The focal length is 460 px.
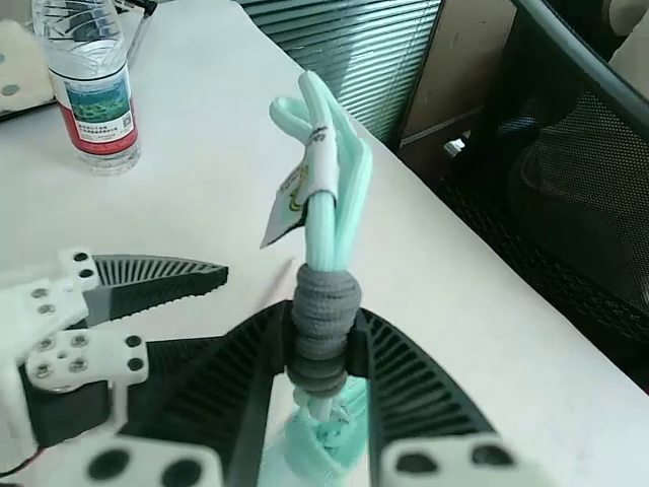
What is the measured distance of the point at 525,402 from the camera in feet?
1.44

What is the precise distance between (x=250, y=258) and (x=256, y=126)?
0.633ft

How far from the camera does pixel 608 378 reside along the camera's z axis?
0.47 m

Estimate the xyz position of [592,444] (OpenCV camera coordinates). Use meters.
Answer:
(0.242, 0.189, 0.429)

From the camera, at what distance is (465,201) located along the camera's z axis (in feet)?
2.43

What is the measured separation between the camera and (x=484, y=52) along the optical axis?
49.66 inches

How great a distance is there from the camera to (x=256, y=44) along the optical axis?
66.1cm

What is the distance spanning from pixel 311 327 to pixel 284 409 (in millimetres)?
287

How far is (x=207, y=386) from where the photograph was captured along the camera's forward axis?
10.0 centimetres

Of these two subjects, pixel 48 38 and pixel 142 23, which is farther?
pixel 142 23

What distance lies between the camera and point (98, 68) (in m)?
0.37

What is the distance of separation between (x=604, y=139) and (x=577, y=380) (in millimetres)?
303

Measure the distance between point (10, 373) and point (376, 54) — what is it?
3.645 feet

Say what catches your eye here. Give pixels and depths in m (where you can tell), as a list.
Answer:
- water bottle (91, 80)
- paper tag (292, 199): 0.142 m

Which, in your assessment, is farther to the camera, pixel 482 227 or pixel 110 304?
pixel 482 227

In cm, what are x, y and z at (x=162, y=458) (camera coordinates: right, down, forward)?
(-2.8, 3.6, 7.6)

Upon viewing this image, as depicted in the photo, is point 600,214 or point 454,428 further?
point 600,214

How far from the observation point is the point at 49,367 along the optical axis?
0.17 m
